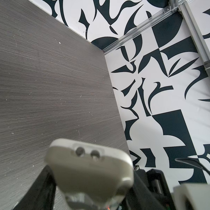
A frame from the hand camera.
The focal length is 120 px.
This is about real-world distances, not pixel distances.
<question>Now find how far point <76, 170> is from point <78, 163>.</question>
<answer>Just about 0.4cm.</answer>
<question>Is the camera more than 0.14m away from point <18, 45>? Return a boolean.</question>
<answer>True</answer>
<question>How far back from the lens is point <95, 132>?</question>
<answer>48.6cm from the camera.</answer>
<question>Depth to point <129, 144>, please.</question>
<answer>It's 78.0cm away.</answer>
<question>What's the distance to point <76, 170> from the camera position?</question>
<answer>6.0cm.</answer>
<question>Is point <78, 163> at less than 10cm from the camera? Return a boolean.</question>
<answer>True</answer>
